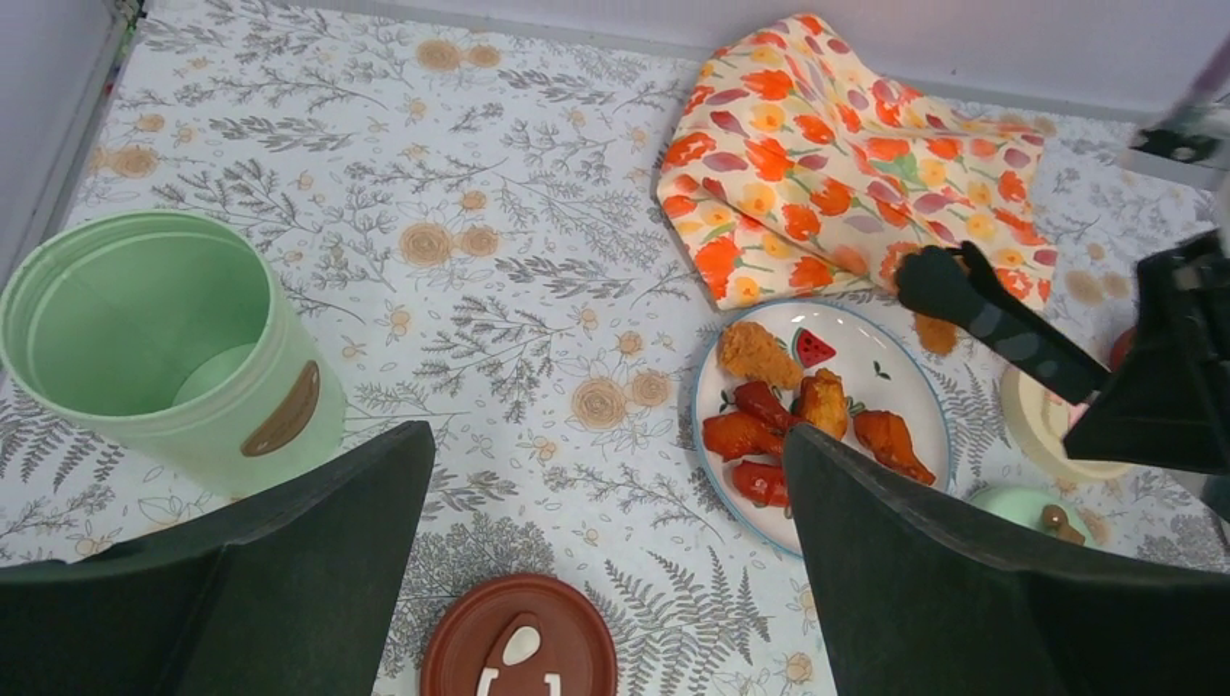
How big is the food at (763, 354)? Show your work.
True size ≈ 6.2 cm
Endpoints: (718, 343), (797, 362)
Apparent size = √((797 − 718)² + (362 − 343)²) = 81 px
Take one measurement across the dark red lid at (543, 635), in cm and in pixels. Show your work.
True size ≈ 10.4 cm
Endpoints: (432, 635), (609, 635)
Apparent size = 609 − 432 = 177 px
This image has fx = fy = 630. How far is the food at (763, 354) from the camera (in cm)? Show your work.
Depth = focal length × true size / apparent size = 630 × 6.2 / 81 = 48.2 cm
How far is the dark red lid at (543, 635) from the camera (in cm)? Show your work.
Depth = focal length × true size / apparent size = 630 × 10.4 / 177 = 37.0 cm
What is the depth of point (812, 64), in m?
0.588
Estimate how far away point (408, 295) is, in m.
0.459
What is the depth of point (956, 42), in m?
0.654
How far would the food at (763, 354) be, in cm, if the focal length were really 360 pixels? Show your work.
Depth = focal length × true size / apparent size = 360 × 6.2 / 81 = 27.6 cm
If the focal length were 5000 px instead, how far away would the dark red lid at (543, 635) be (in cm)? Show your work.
Depth = focal length × true size / apparent size = 5000 × 10.4 / 177 = 293.8 cm
